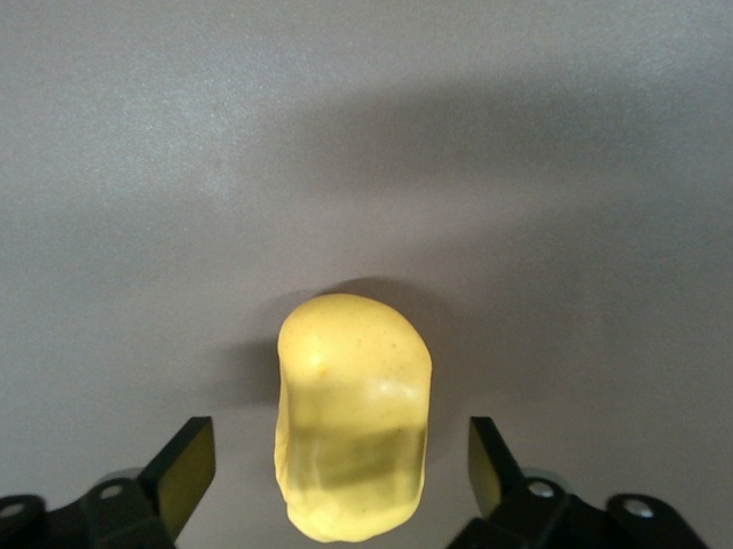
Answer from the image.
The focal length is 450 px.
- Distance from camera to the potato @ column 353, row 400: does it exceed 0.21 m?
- no
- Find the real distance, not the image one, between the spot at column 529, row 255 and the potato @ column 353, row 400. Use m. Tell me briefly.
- About 0.085 m.
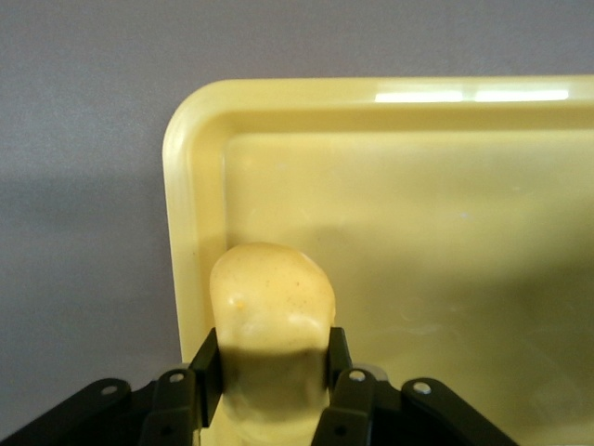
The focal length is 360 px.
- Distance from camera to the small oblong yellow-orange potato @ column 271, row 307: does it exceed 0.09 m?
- yes
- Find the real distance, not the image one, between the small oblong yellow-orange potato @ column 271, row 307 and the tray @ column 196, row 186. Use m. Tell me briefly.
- About 0.093 m.
